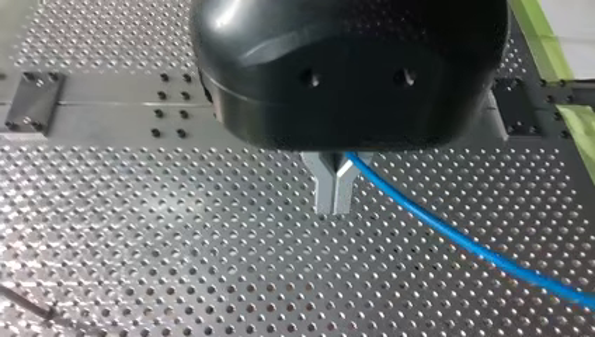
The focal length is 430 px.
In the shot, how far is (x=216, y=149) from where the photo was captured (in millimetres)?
520

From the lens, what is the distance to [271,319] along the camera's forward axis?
423 mm

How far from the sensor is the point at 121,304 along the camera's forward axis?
16.62 inches

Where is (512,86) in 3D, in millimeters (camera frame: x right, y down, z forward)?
(294, -133, 598)

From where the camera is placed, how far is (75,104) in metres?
0.542

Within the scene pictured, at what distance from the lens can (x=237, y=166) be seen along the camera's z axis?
1.673ft

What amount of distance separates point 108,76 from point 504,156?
52.4 cm

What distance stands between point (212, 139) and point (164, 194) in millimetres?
91

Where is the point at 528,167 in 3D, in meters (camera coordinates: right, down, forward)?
(0.283, -0.017, 0.535)

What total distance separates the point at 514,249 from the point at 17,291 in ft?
1.713

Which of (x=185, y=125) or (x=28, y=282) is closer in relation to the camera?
(x=28, y=282)

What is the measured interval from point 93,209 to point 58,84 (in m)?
0.195

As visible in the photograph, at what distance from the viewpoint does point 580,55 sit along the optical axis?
2.120ft

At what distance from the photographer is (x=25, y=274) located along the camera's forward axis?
0.431 metres

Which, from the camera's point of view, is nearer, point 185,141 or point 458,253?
point 458,253

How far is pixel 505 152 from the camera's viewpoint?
0.546 m

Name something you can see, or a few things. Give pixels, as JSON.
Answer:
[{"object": "cable", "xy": [451, 233]}]

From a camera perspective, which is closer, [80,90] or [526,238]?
[526,238]
